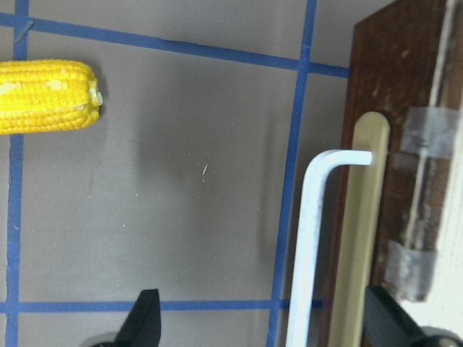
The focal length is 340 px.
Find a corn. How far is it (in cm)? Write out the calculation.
Position in the image: (47, 95)
Edges: (48, 60), (52, 130)
Span in the image = sqrt((52 - 48)^2 + (130 - 60)^2) = 70 px
Real span ≈ 5.5 cm
Depth = focal length * real span / span in the image = 340 * 5.5 / 70 = 26.7 cm
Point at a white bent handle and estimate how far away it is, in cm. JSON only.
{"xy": [327, 160], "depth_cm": 20.6}
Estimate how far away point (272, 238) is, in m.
0.348
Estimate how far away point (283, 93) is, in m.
0.322
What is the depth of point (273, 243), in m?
0.349
